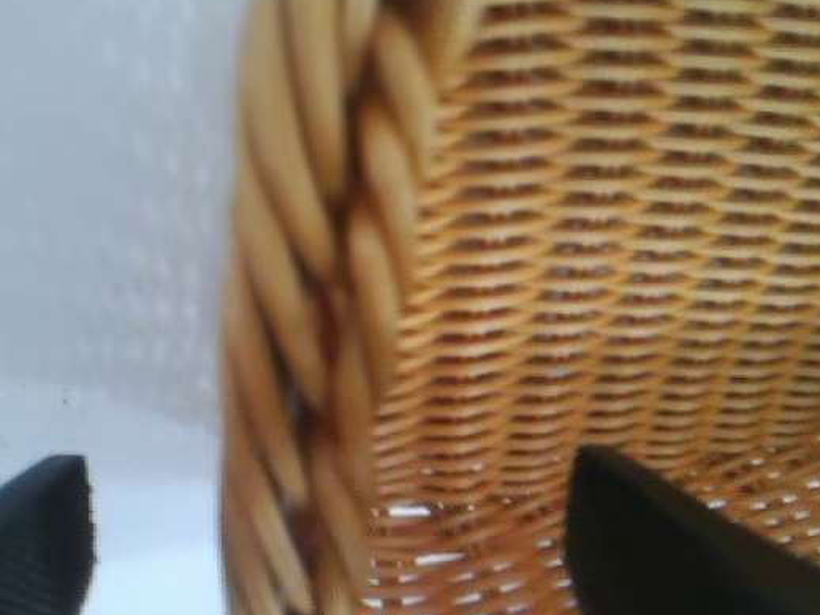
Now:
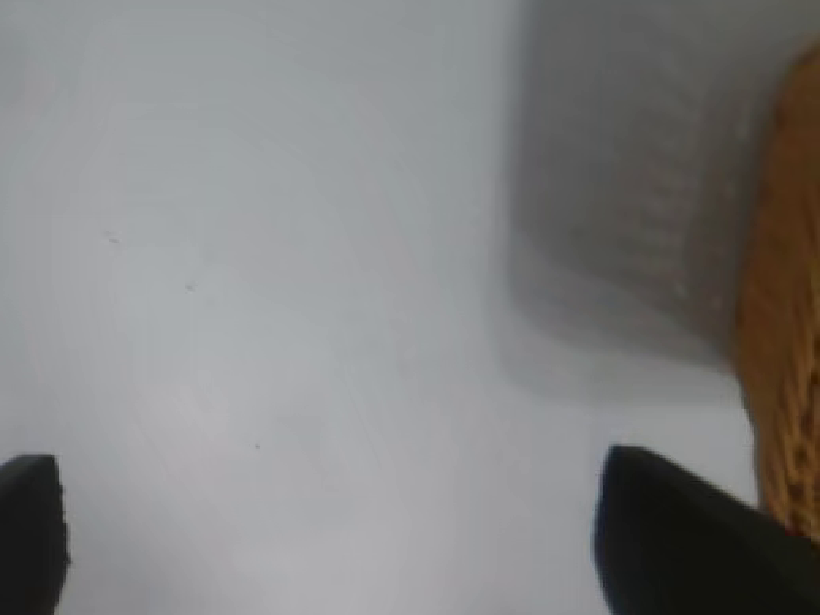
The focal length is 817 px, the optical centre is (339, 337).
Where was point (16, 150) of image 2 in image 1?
out of view
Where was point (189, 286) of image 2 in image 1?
out of view
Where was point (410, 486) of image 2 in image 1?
out of view
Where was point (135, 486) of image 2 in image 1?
out of view
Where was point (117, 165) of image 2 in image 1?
out of view
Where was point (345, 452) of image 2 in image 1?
out of view
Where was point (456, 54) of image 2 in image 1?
out of view
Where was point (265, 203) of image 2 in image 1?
out of view
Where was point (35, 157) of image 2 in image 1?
out of view
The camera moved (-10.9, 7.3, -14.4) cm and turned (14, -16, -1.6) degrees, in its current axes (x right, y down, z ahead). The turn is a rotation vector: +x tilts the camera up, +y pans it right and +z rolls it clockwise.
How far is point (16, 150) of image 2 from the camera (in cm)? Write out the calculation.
Match in image 1: out of view, so can't triangulate
Depth by eye ≈ 28.9 cm
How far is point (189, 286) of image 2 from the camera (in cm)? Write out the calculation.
Match in image 1: out of view, so can't triangulate
Depth by eye ≈ 30.4 cm
